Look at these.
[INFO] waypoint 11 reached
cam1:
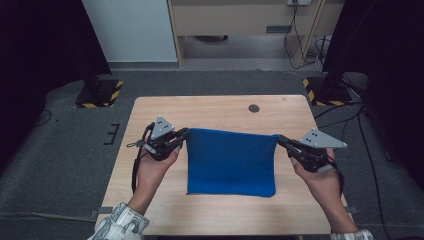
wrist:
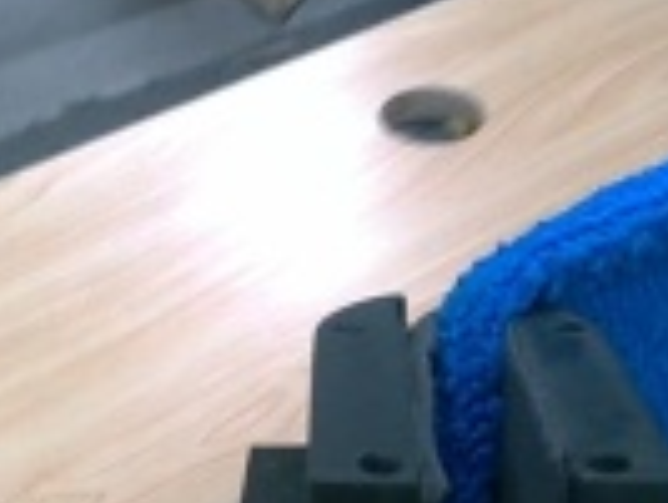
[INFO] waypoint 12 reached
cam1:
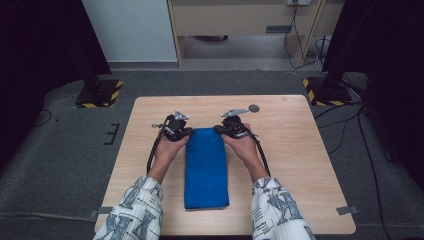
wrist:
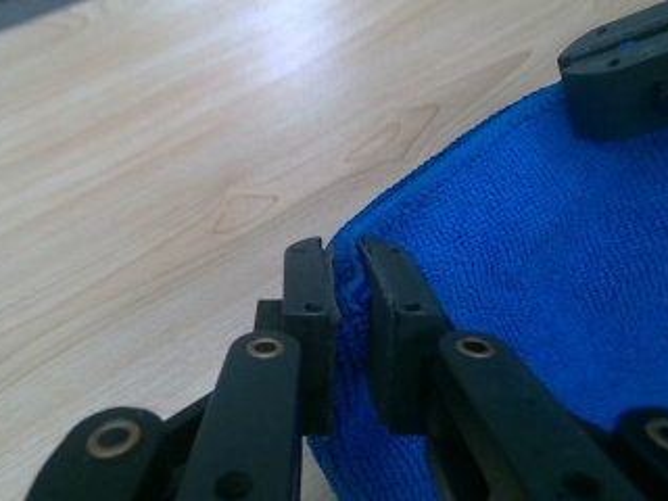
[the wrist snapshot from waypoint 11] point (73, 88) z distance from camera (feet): 5.5
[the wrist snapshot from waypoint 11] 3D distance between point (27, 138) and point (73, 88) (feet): 0.5
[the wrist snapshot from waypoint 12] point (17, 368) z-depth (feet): 0.5
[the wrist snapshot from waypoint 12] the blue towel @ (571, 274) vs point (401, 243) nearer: point (401, 243)
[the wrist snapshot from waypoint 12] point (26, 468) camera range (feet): 0.5
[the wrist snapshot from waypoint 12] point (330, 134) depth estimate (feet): 0.7
